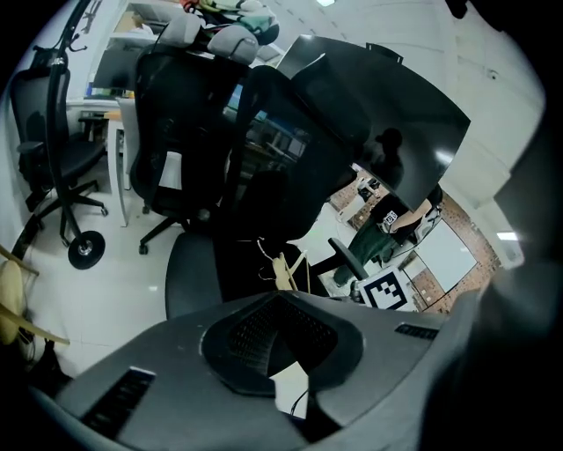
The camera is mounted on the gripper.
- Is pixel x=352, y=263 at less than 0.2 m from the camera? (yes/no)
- No
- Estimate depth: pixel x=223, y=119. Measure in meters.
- 0.442 m
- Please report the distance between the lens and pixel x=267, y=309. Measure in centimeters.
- 8.9 cm
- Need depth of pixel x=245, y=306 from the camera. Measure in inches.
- 3.1 in
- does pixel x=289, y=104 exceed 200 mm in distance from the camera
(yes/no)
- Yes
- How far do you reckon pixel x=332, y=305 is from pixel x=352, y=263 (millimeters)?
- 516 mm
